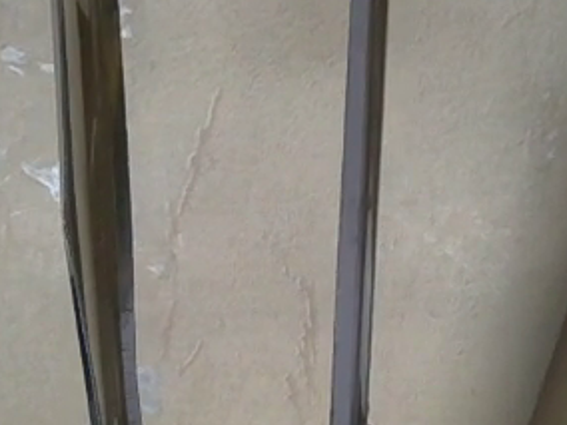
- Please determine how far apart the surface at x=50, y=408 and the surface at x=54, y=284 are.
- 4 cm
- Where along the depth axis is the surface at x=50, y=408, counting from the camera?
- 26 cm
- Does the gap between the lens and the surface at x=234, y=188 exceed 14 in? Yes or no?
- no
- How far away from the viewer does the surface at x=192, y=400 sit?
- 26 cm
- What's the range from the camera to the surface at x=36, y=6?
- 22 cm
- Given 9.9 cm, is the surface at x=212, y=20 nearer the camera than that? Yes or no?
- no
